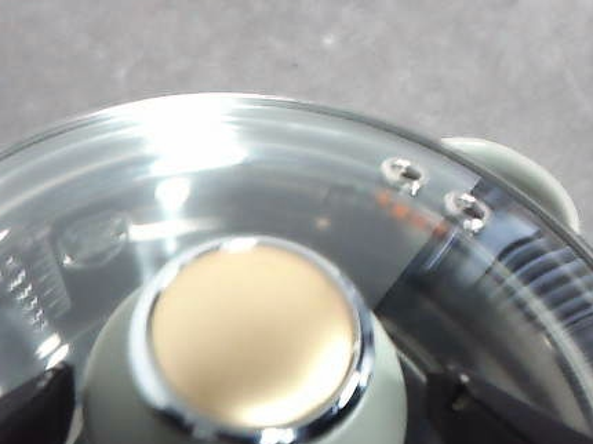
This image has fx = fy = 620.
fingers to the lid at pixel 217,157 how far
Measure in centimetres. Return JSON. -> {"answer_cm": 11.1}
